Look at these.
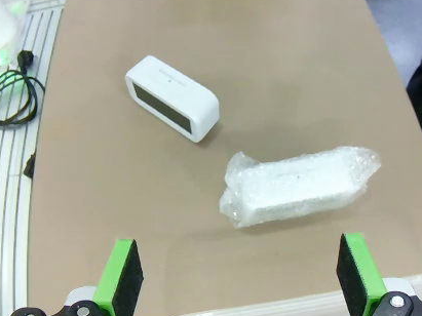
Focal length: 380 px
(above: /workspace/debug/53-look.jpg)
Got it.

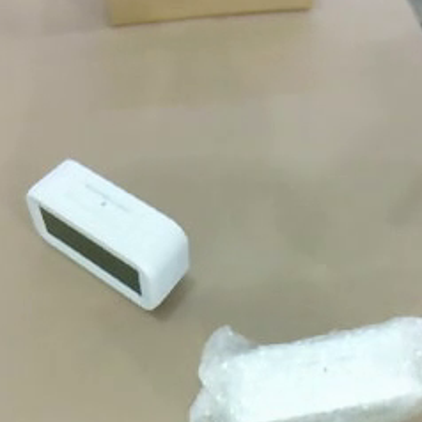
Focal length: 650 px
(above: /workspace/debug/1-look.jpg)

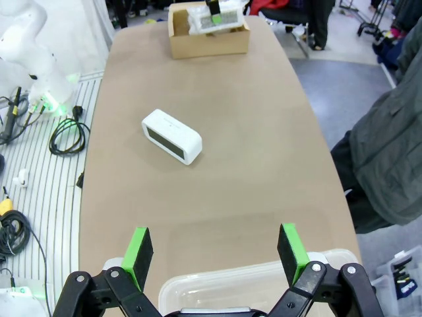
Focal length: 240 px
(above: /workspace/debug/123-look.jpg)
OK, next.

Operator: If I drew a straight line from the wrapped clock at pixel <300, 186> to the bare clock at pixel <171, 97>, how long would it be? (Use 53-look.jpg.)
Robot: About 199 mm apart.
